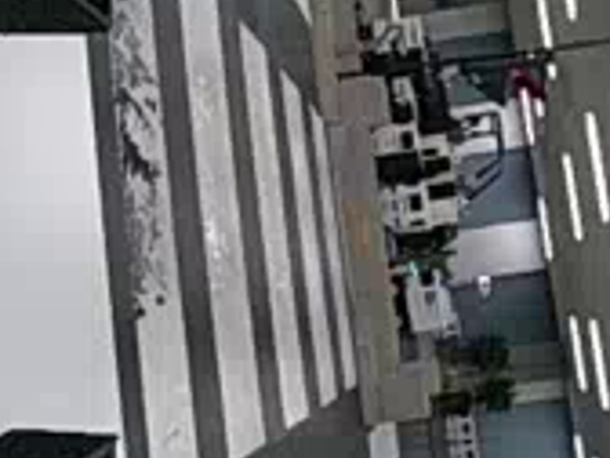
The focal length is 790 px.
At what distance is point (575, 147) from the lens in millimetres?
9764

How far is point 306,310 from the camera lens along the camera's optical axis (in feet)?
16.51

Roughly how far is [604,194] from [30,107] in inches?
335.49

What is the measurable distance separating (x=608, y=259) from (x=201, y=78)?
6.66 meters

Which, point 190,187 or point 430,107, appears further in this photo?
point 430,107

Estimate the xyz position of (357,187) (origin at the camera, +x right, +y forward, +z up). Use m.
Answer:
(0.527, 7.559, 0.400)

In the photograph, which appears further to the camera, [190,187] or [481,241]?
[481,241]

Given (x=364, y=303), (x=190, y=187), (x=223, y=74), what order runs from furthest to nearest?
(x=364, y=303)
(x=223, y=74)
(x=190, y=187)

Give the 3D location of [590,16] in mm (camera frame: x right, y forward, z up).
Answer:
(2917, 7756, 2175)

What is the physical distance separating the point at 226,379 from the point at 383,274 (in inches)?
178.22

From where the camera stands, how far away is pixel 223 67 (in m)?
3.99

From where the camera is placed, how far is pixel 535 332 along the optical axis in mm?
13951

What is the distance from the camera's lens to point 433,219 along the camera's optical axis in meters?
9.96

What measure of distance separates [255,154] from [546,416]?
1129.1cm

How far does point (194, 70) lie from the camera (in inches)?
139.86

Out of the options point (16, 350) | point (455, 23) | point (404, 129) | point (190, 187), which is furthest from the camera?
point (455, 23)

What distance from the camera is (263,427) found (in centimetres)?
375.3

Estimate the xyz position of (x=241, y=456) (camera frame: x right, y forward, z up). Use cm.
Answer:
(-25.8, 341.9, -96.9)

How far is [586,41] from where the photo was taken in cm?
749.4

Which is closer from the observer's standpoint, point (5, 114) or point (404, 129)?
point (5, 114)

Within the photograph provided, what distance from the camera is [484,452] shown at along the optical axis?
14.24 m

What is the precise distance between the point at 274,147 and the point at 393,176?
5024 mm

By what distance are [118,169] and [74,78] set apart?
192.1 cm
